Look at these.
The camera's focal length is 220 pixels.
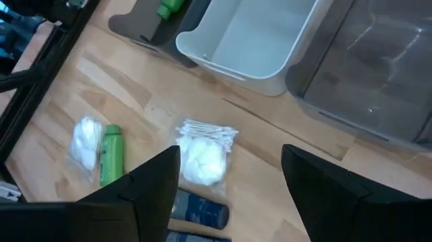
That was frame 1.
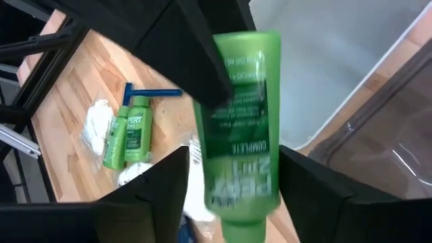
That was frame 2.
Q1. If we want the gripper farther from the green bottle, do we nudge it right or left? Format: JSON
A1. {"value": "right"}

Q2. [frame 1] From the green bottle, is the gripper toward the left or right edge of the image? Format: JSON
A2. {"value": "right"}

